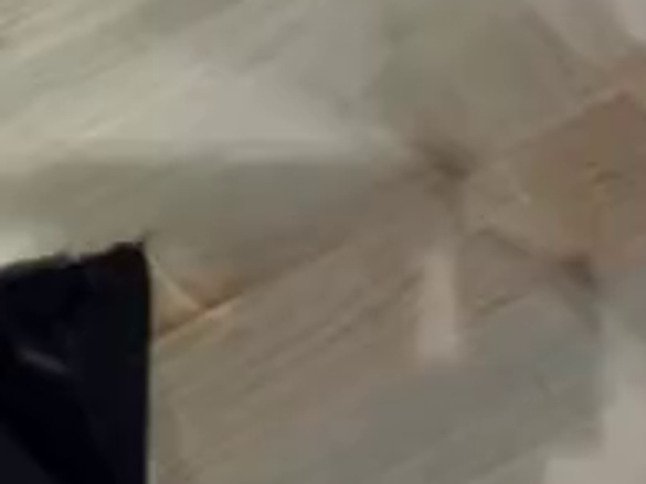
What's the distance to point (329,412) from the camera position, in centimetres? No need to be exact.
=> 42 centimetres.
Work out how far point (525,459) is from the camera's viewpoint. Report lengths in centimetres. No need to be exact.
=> 43 centimetres.
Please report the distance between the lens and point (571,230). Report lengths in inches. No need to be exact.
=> 17 inches.
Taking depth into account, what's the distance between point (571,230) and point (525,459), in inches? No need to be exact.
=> 3 inches.
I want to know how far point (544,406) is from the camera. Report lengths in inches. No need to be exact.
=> 17 inches.
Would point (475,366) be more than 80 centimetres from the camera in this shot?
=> No.
